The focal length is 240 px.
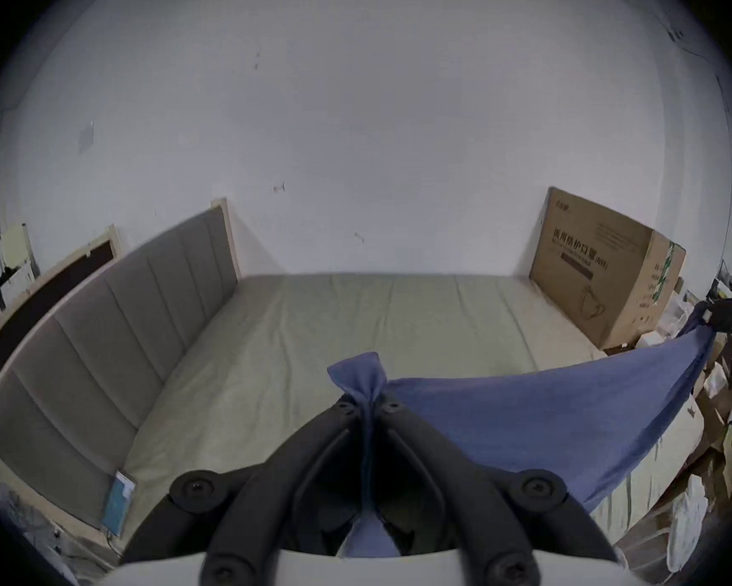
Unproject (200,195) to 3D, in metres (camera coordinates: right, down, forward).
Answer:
(-0.746, -0.437, 0.856)

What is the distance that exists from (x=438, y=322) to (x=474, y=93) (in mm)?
922

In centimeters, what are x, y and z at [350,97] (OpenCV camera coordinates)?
(-6.1, -73.3, 70.3)

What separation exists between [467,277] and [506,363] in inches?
21.07

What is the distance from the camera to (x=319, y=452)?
0.065m

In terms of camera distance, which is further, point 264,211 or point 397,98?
point 264,211

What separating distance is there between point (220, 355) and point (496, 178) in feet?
4.052

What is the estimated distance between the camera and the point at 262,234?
38.26 inches

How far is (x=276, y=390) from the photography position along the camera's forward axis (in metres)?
0.529

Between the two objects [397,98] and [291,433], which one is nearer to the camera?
[291,433]

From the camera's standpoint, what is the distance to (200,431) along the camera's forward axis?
1.315 feet

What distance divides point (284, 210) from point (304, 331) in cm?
52.7

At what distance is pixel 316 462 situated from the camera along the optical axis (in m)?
0.061

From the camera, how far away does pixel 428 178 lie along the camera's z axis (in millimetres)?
876

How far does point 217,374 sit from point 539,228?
145.3cm

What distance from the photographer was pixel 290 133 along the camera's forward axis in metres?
0.764

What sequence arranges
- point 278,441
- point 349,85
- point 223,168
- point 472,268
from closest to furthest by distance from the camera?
point 278,441 → point 349,85 → point 223,168 → point 472,268

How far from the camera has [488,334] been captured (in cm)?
70.7

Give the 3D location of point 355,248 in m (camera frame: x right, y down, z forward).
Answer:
(-0.045, -0.193, 1.024)

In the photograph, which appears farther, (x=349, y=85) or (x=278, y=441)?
(x=349, y=85)

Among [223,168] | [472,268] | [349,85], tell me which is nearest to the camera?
[349,85]

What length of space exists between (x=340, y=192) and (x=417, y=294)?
19.90 inches

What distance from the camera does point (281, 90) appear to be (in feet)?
2.181
